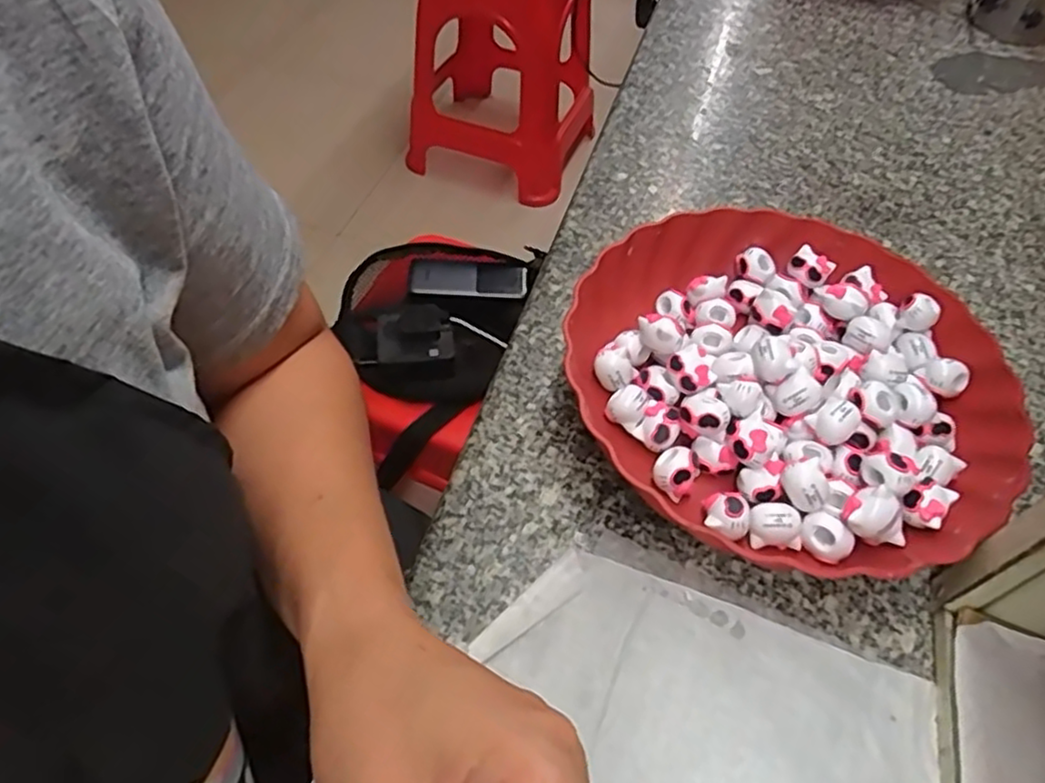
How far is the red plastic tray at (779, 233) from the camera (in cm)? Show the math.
Edge pixels: (572, 393), (1024, 393)
Physical span ≈ 25.6 cm
Span in pixels = 1024 - 572 = 452 px
Focal length ≈ 680 px
Depth = focal length · physical span / span in pixels = 680 · 25.6 / 452 = 38.5 cm
